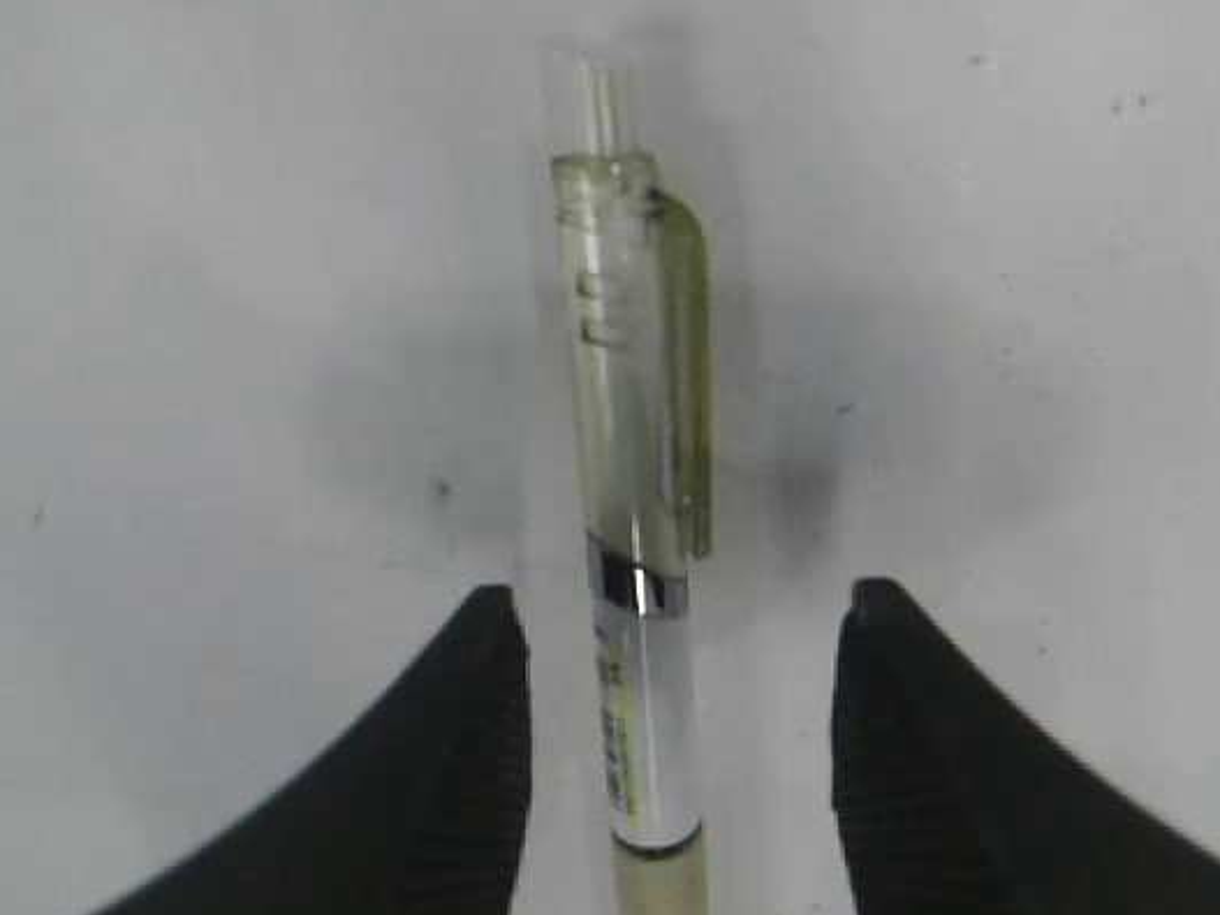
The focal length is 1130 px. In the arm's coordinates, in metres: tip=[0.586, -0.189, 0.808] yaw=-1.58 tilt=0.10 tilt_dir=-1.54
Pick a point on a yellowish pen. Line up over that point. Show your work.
Yellowish pen: pixel (633, 561)
Going straight down, the gripper lands at: (667, 571)
Gap right in the picture ≈ -0.004 m
Gap up in the picture ≈ 0.001 m
Picture right, in the arm's axes = (cos(yaw), sin(yaw)) = (cos(-1.58), sin(-1.58)) = (-0.009, -1.000)
Picture up, in the arm's axes = (-sin(yaw), cos(yaw)) = (1.000, -0.009)
Move = gap right × picture right + gap up × picture up = -0.004 × (-0.009, -1.000) + 0.001 × (1.000, -0.009) = (0.001, 0.004) m
Goal = tip + move = (0.586, -0.189) + (0.001, 0.004) = (0.587, -0.185) m
Length of the move = √(0.001² + 0.004²) = 0.004 m
Already lined up (within 0.02 m)? 0.004 < 0.02, so yes
